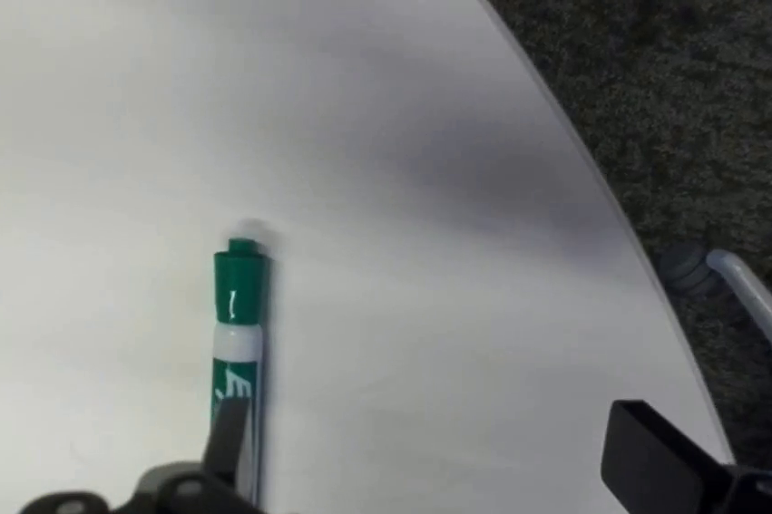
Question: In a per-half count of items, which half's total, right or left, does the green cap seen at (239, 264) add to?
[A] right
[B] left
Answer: B

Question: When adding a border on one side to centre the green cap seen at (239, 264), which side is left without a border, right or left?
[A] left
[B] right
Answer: B

